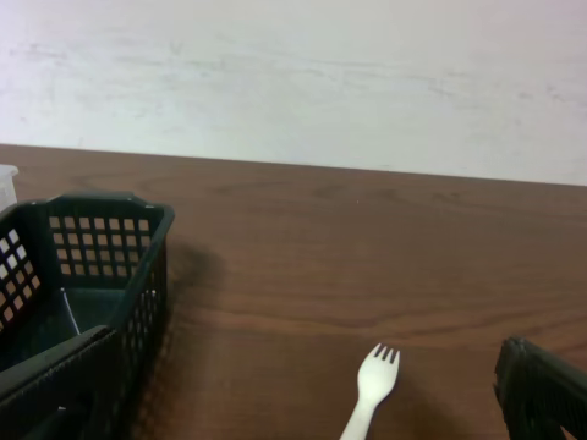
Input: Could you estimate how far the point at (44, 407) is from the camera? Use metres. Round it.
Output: 0.07 metres
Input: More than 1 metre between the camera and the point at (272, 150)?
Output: no
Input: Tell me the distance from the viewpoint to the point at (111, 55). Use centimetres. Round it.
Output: 56 centimetres
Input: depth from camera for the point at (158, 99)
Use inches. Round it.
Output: 23 inches
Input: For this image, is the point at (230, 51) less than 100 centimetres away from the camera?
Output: yes
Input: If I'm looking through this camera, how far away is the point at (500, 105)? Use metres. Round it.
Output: 0.55 metres
